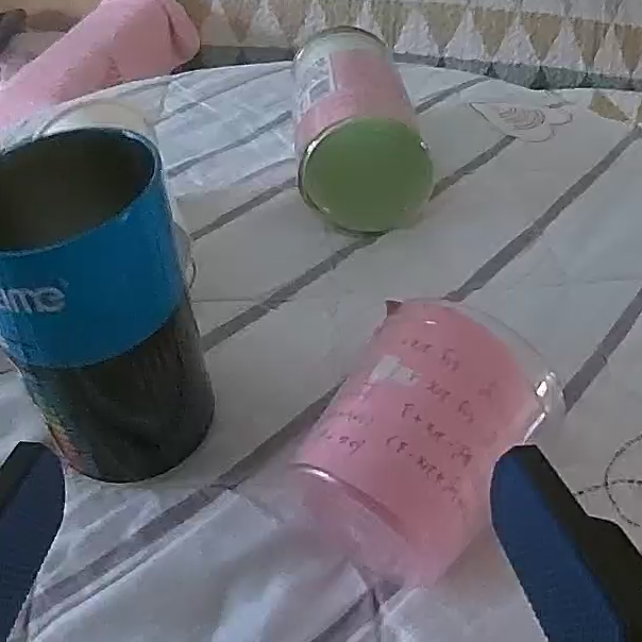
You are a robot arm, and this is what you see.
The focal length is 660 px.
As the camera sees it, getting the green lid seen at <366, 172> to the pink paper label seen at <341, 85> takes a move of 0.9 cm left, 4.6 cm up and 1.3 cm forward.
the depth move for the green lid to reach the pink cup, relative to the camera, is closer
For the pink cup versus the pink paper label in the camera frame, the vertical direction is down.
